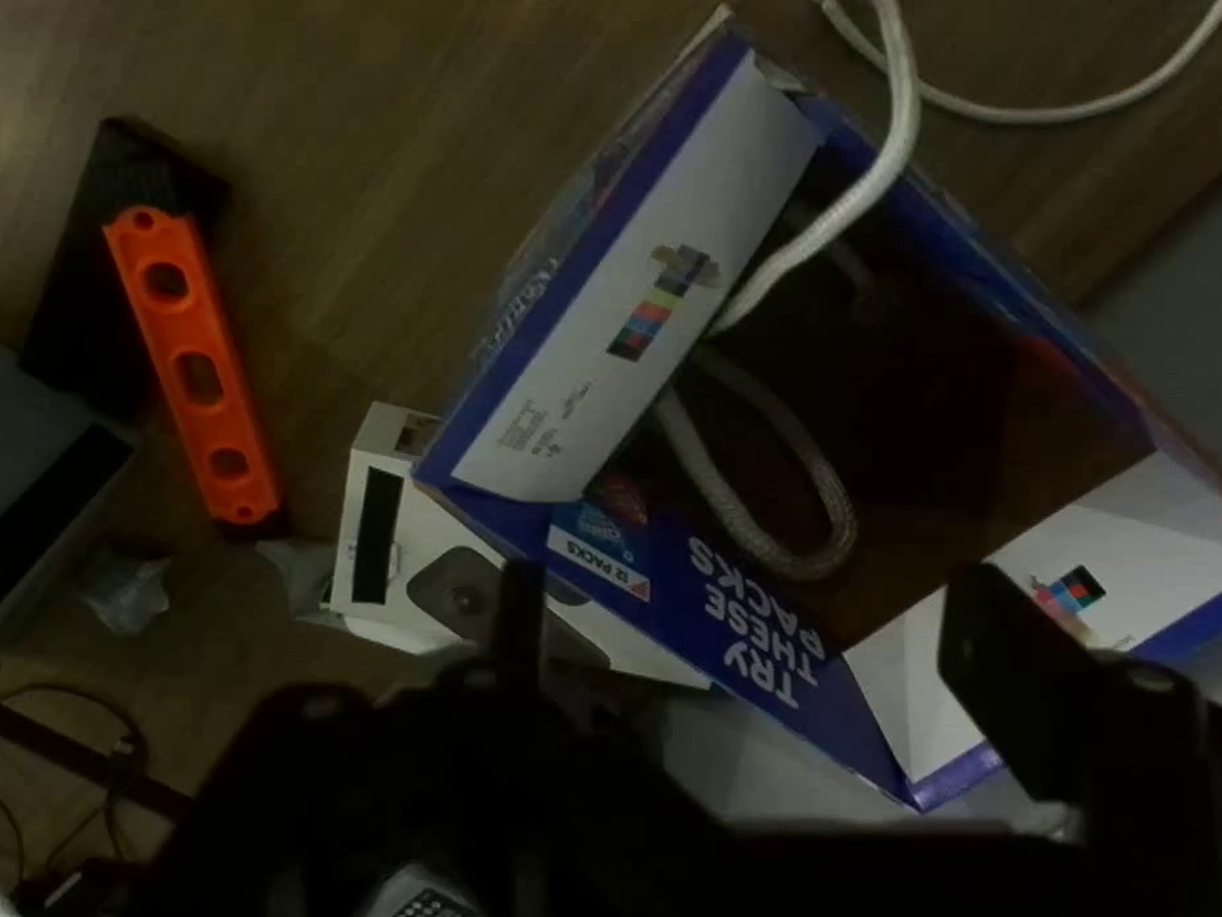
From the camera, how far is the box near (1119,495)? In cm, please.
about 37.2 centimeters
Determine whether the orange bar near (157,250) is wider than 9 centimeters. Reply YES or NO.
NO
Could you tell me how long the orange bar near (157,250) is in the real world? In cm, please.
about 19.1 centimeters
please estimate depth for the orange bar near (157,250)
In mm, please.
about 484 millimeters
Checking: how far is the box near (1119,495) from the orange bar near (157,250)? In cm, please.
about 45.2 centimeters
